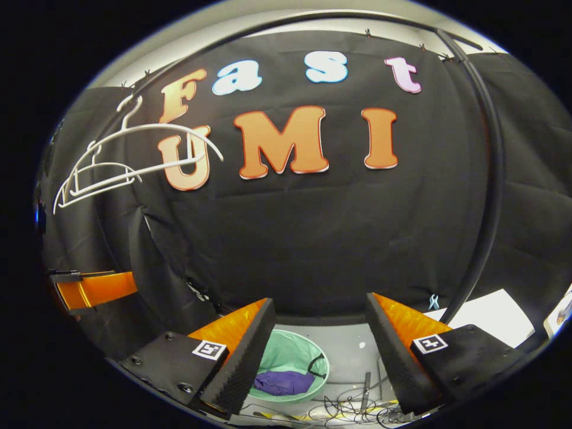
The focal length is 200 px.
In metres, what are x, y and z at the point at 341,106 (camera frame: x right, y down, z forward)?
(0.210, -0.516, 0.650)

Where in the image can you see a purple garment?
[284, 382]

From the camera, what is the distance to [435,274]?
0.829m

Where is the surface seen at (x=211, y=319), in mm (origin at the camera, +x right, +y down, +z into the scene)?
(-541, 798, 1048)

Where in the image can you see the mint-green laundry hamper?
(293, 351)

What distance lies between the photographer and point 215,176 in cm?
80.0

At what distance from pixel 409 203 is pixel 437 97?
26.76 inches

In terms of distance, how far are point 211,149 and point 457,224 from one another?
52.42 inches

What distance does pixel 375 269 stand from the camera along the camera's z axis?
871mm

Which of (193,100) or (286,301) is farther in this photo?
(286,301)

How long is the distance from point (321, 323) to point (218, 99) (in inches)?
61.38

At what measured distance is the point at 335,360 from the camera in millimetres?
773

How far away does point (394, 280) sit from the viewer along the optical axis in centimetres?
88.6

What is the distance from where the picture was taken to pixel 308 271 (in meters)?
0.918

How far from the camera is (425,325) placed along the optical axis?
71mm

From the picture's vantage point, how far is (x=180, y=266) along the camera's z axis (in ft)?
3.387

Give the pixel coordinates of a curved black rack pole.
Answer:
(494, 196)

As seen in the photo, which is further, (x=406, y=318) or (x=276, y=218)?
(x=276, y=218)

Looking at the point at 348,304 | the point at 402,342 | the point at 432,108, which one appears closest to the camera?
the point at 402,342

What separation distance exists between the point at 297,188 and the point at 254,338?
727mm
